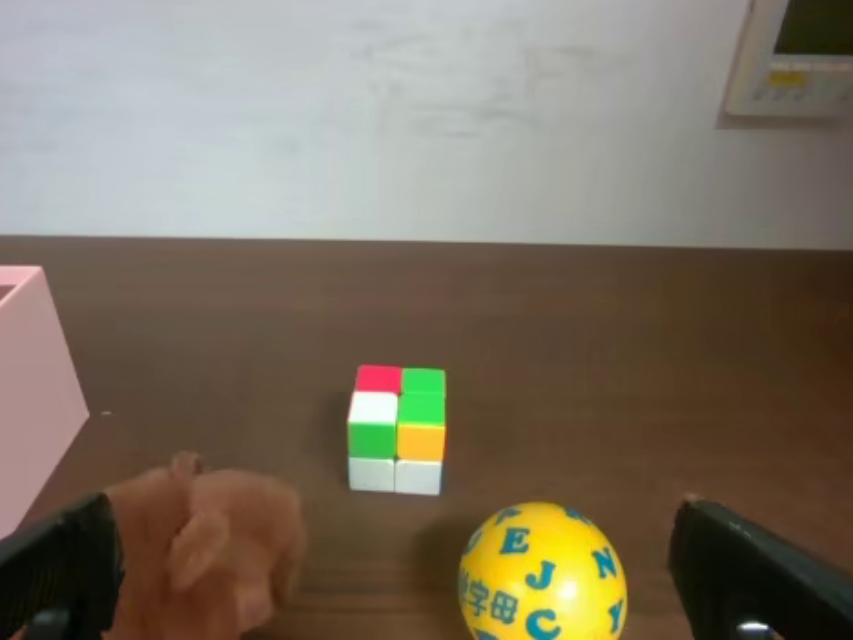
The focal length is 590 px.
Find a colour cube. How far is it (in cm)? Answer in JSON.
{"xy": [398, 427], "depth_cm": 29.4}
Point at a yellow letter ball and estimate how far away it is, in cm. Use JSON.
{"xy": [544, 571], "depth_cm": 21.1}
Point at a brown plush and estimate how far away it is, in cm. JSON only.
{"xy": [219, 549], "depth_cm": 21.2}
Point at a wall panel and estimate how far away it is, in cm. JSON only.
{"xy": [841, 50], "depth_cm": 50.6}
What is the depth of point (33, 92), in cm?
54.4
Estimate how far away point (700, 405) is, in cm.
39.4
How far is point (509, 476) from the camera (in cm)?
33.2
